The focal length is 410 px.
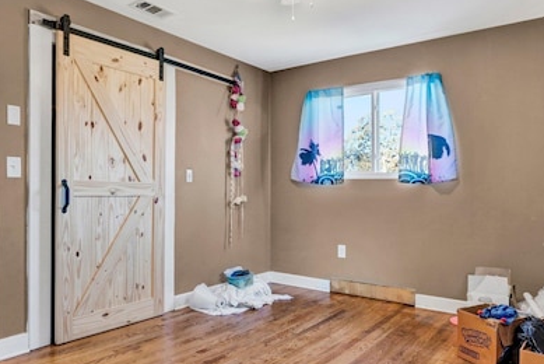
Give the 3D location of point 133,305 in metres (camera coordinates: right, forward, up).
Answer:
(-1.13, 3.39, -1.01)

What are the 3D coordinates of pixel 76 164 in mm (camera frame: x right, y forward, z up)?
(-1416, 3040, 125)

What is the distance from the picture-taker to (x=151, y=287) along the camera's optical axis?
3.56 m

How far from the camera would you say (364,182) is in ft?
13.8

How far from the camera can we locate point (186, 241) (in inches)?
155

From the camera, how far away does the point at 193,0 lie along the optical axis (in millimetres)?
3120

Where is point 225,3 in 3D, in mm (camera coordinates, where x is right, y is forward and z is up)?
(-343, 3145, 1343)

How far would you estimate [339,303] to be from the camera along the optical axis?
397 cm

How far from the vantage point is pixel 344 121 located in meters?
4.37

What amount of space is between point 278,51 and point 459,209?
2311mm

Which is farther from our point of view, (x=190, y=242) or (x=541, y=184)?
(x=190, y=242)

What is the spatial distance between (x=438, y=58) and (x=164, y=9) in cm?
243

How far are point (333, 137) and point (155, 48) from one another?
76.4 inches

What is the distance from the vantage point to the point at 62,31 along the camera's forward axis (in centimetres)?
296

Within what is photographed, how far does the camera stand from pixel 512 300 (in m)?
3.23

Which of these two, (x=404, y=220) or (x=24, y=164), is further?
(x=404, y=220)

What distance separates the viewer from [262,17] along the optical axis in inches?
133

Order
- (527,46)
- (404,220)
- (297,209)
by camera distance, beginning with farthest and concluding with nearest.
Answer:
(297,209) > (404,220) > (527,46)

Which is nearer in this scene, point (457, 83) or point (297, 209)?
point (457, 83)

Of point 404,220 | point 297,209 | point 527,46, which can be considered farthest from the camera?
point 297,209

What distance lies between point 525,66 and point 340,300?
264 cm

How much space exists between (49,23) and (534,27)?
12.1ft

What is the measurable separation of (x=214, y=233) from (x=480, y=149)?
2.62 meters
